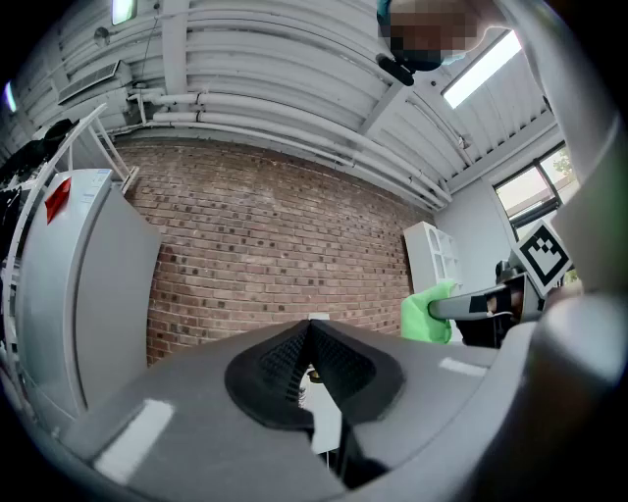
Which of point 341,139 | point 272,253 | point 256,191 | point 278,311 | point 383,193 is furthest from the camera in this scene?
point 383,193

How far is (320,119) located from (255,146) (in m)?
0.669

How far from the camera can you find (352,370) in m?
0.058

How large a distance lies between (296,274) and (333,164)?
133.6 centimetres

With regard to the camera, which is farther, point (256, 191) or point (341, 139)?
point (341, 139)

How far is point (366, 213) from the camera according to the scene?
4.975 ft

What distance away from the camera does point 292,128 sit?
3.552 ft

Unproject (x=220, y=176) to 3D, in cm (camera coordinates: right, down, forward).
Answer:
(-72.7, -57.5, 100.1)

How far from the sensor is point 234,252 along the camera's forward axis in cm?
88.9

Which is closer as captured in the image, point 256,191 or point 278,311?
point 278,311

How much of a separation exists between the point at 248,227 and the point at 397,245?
1552mm

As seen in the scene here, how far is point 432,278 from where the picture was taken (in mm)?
1199

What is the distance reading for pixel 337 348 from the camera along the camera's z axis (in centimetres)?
7.1

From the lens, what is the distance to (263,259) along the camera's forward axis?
37.53 inches

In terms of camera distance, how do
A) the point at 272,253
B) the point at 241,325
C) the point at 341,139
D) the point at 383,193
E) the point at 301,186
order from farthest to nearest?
the point at 383,193 → the point at 341,139 → the point at 301,186 → the point at 272,253 → the point at 241,325

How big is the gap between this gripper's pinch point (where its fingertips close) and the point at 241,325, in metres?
0.885

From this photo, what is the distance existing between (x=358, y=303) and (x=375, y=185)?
1519mm

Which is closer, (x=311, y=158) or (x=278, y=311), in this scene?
(x=278, y=311)

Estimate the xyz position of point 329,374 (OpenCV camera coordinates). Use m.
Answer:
(0.011, 0.077, 0.075)

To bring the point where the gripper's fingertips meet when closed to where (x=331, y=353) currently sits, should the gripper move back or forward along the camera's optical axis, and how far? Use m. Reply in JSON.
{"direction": "back", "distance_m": 0.035}

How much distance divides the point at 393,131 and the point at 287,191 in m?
1.569

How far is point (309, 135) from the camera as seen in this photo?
1.144 m

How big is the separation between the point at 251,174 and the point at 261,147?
1.325ft

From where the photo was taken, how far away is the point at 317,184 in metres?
1.367

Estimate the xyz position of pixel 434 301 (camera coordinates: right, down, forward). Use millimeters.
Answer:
(168, 72, 163)

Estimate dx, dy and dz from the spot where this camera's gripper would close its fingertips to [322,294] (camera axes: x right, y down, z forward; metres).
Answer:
(0.068, 0.275, 0.925)

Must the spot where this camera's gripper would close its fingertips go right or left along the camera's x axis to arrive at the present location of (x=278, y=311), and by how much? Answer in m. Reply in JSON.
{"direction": "left", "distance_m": 0.221}
